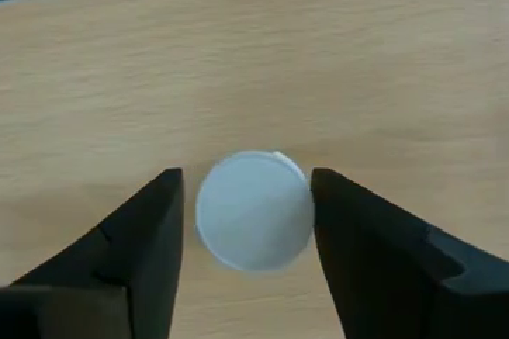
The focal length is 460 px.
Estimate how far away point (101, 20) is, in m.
0.167
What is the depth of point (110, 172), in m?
0.160
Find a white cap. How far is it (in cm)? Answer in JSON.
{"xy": [253, 200], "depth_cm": 9.5}
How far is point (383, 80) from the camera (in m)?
0.167
